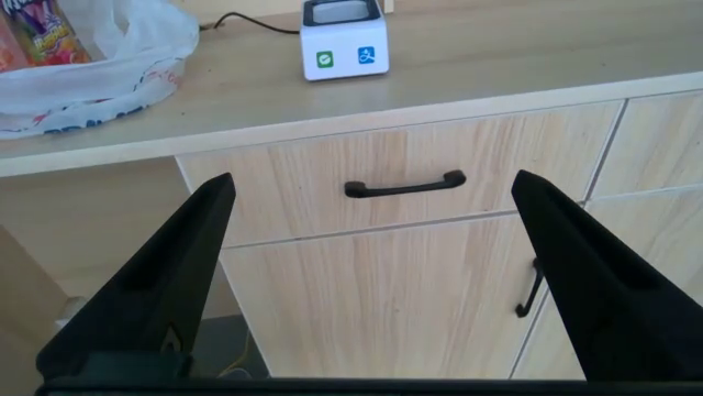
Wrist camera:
**How far into the scene is the point at (92, 255), counting from the camera?**
The point at (92, 255) has a depth from the camera of 1023 mm.

**How far into the scene is the point at (325, 106), counting from the camera?**
The point at (325, 106) has a depth from the camera of 349 mm.

**How far into the scene is the point at (279, 334), counting from the camera?**
The point at (279, 334) has a depth from the camera of 548 mm.

**How far into the scene is the point at (678, 35), counting from the camera?**
The point at (678, 35) has a depth from the camera of 430 mm.

